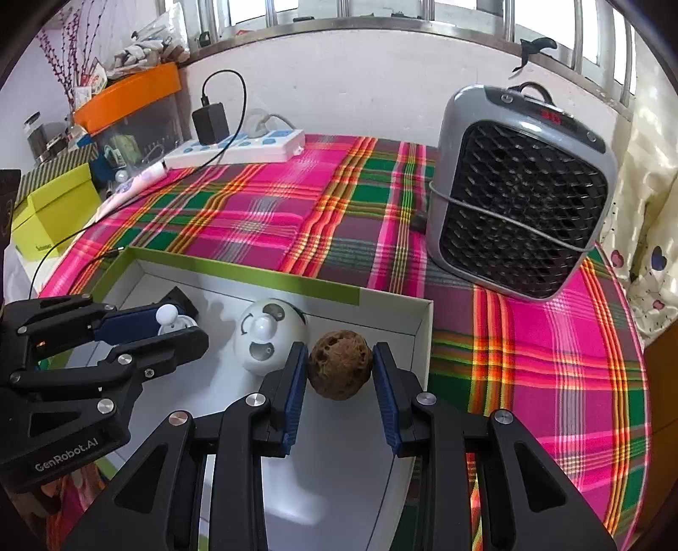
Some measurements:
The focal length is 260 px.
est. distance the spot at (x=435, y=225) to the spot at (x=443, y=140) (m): 0.054
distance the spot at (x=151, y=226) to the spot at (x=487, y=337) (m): 0.347
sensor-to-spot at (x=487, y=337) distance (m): 0.145
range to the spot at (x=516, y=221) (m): 0.117
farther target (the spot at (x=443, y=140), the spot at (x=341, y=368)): spot at (x=443, y=140)
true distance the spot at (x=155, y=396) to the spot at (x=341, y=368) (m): 0.126
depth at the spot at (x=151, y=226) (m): 0.247
